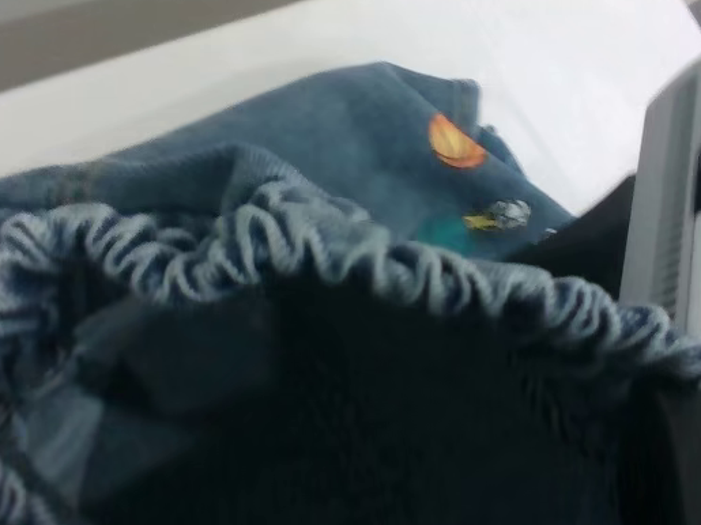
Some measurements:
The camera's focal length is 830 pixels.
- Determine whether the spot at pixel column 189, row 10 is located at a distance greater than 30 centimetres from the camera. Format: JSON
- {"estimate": true}
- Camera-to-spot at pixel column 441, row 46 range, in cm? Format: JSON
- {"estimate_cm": 47.5}
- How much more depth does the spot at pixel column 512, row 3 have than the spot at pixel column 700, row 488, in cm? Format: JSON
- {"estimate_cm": 44.0}
